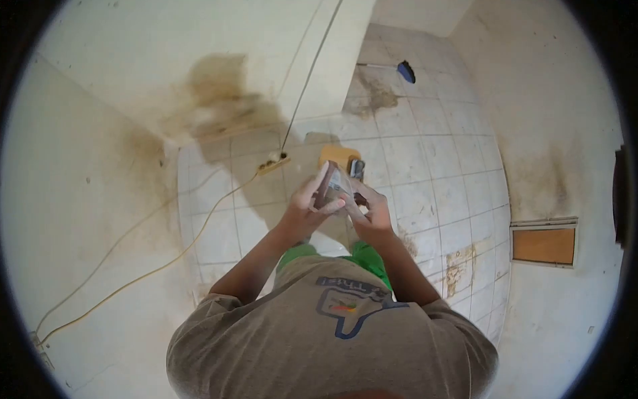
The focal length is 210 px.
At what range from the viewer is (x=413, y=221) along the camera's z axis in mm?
1453

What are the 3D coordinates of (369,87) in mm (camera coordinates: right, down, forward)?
(437, -954, 1543)

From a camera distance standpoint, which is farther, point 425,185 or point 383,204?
point 425,185

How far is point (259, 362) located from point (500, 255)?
7.757 ft

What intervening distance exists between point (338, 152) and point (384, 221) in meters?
0.87

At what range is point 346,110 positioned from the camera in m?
1.54

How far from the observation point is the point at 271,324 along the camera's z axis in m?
0.22

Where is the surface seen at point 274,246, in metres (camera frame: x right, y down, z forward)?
(-0.085, 0.091, 0.388)

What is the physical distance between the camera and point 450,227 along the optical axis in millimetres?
1473

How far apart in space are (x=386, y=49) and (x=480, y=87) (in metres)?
1.25

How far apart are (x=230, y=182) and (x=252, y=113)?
1.711 ft

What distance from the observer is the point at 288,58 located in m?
0.82

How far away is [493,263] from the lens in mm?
1440

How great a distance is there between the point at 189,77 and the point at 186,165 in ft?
2.54

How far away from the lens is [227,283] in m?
0.39

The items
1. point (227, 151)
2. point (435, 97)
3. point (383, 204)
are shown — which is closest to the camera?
point (383, 204)

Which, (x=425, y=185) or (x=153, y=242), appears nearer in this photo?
(x=153, y=242)

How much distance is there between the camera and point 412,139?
4.901 feet

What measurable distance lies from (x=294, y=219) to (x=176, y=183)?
1.44 meters

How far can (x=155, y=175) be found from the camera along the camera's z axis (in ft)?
3.62

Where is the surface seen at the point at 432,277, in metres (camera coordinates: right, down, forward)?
(0.941, 0.647, 1.431)

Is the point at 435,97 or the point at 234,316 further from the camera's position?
the point at 435,97

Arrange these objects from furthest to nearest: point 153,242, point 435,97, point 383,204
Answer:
point 435,97 → point 153,242 → point 383,204
